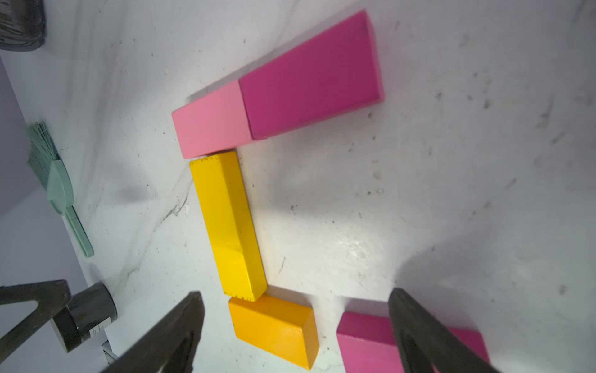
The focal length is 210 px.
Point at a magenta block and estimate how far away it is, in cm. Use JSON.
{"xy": [321, 80], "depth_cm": 8.2}
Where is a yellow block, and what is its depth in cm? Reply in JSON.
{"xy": [216, 170], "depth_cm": 12.4}
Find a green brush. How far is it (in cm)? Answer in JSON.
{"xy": [50, 172], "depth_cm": 31.8}
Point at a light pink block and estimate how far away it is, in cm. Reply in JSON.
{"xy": [212, 121], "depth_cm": 11.6}
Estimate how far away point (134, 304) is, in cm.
29.3
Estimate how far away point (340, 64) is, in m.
0.077
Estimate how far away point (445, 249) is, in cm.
8.8
